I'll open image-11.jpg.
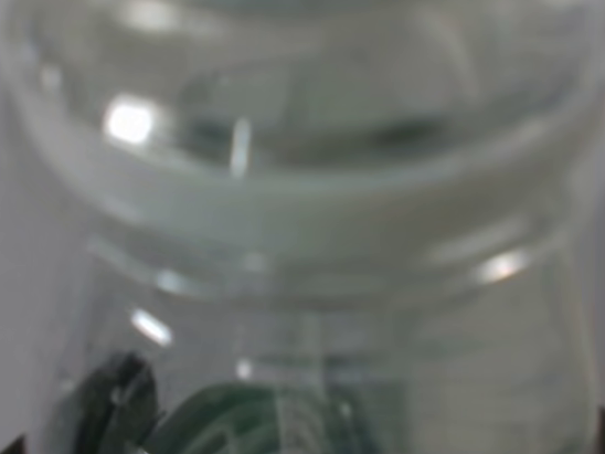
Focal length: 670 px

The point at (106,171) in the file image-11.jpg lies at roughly 300 mm from the camera.
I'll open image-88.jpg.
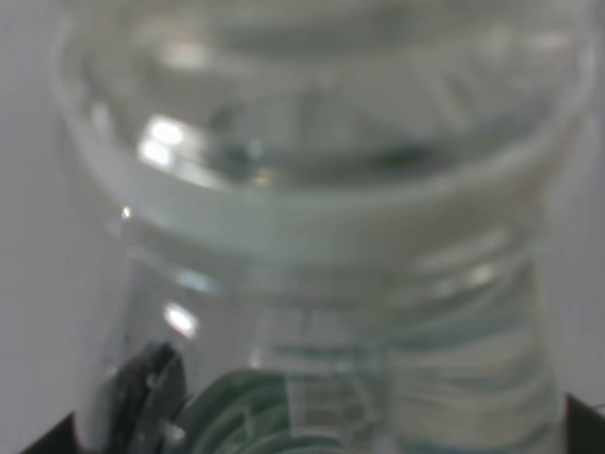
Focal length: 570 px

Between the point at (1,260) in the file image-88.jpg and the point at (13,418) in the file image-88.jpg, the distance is 76 mm.
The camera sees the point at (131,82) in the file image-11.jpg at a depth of 315 mm.
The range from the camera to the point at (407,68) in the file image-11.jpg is 307 mm.
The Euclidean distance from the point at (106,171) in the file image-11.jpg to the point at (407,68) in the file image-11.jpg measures 144 mm.
